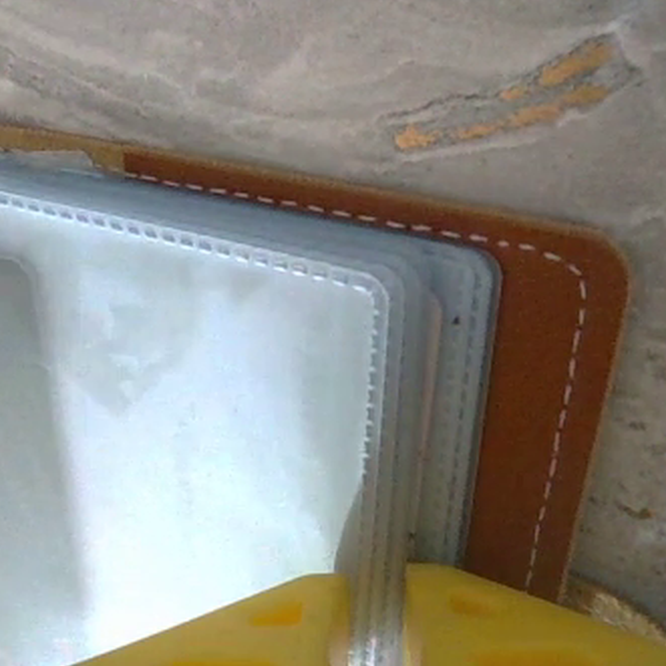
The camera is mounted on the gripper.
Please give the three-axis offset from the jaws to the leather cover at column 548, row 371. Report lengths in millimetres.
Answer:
Right 17mm, then up 31mm, then forward 1mm
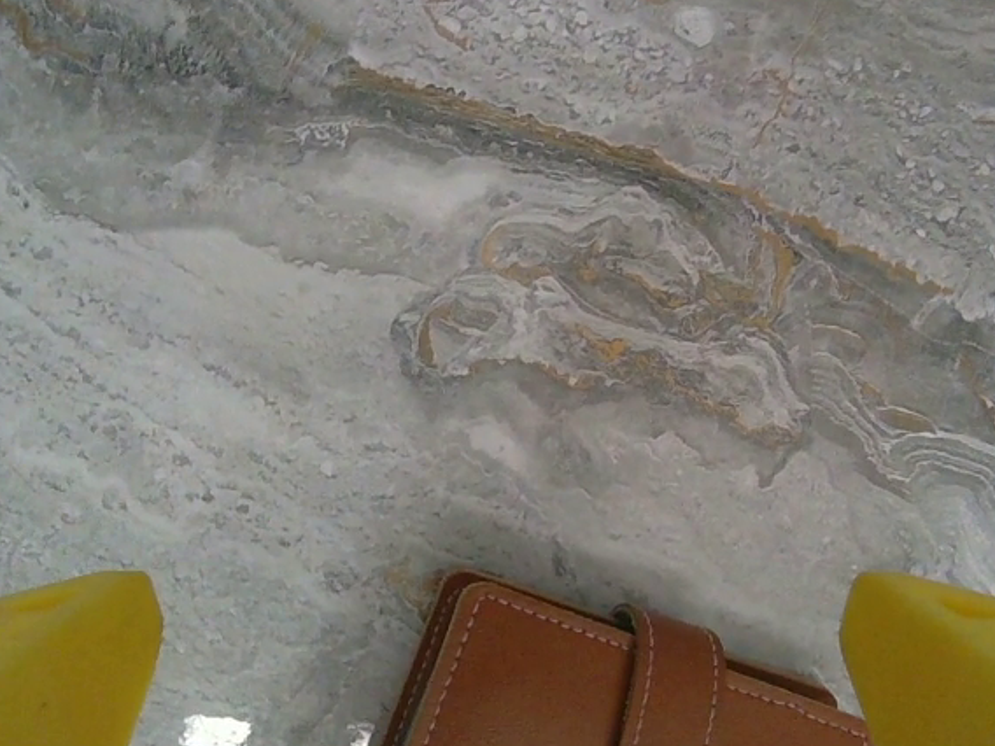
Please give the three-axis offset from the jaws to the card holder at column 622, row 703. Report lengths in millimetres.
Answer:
Right 26mm, then down 57mm, then forward 30mm
